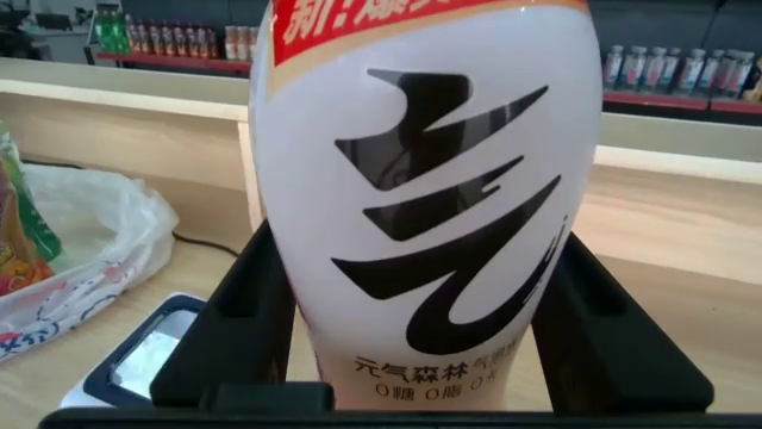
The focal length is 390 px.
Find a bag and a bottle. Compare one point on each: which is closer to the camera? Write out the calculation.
Bag: at (112, 219), depth: about 46.7 cm
Bottle: at (422, 221), depth: about 6.6 cm
Depths: 6.6 < 46.7
Answer: bottle
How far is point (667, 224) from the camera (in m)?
0.439
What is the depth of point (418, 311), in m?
0.076
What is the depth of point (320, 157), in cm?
6.5
